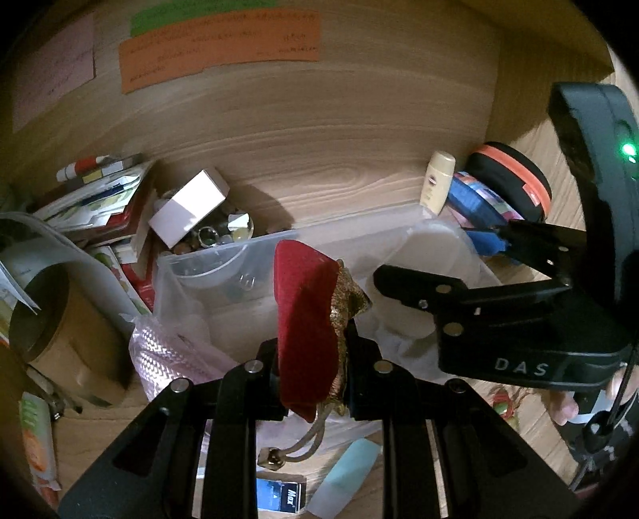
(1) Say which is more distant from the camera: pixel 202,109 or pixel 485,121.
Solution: Pixel 485,121.
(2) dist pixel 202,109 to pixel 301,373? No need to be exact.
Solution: 251 mm.
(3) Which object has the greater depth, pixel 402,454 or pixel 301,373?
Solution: Pixel 301,373.
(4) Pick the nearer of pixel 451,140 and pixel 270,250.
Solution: Pixel 270,250.
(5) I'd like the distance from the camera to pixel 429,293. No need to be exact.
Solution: 104 mm.
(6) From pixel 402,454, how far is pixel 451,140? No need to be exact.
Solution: 416 mm.
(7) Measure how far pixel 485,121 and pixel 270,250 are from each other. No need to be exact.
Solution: 423 mm.
